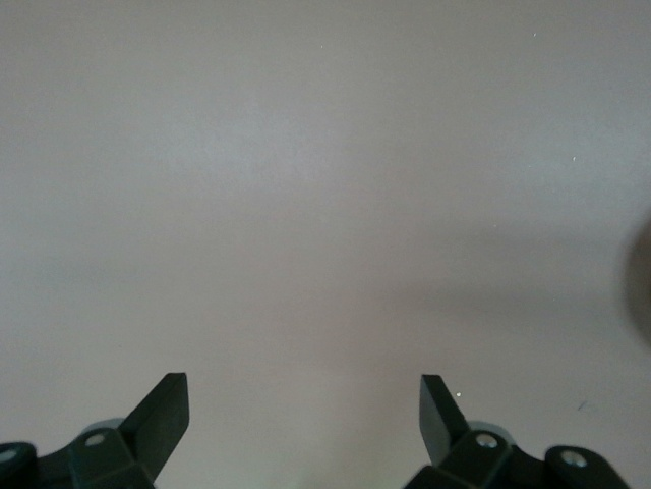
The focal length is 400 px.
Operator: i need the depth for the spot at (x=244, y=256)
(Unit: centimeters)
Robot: around 63.3cm
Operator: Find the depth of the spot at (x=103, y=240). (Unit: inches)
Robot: around 25.8in
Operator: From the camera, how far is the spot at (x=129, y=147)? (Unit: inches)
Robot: around 24.7in
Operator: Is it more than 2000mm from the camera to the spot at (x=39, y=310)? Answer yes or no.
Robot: no
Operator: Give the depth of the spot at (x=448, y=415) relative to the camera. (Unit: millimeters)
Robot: around 119mm
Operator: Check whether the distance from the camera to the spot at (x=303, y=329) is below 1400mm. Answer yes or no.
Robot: yes
